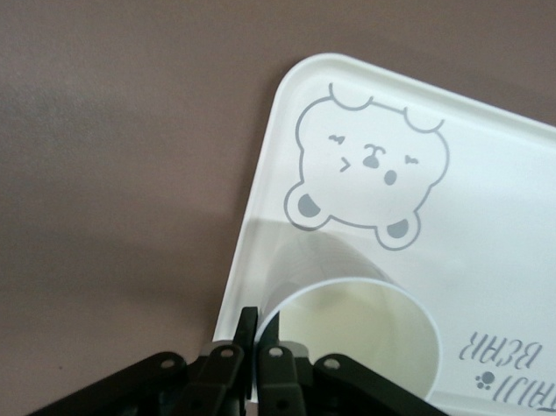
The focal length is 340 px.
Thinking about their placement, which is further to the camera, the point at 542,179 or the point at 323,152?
the point at 542,179

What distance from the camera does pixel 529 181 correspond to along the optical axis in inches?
9.02

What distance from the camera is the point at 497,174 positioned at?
22.5 centimetres

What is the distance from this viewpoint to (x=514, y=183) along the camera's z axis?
22.8 cm

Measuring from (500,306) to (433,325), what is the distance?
0.499 feet

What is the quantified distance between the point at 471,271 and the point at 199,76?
22.1cm

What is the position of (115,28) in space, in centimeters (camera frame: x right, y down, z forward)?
(-8.9, -9.9, 18.6)

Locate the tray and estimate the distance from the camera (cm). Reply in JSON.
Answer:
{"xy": [497, 164], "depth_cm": 22.4}

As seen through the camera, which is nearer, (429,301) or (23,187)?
(23,187)

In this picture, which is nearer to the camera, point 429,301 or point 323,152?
point 323,152

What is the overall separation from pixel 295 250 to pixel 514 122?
16.5 cm

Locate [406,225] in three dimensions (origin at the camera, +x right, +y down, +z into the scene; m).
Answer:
(0.085, 0.012, 0.223)

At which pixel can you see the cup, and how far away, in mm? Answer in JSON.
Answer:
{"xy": [365, 338], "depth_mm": 177}

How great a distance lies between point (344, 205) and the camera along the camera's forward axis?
0.706ft

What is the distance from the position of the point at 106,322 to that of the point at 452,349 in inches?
9.42

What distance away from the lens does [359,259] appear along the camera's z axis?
174 mm

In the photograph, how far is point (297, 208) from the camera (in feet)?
0.69

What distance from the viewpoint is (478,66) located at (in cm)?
21.5

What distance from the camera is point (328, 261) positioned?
0.479ft
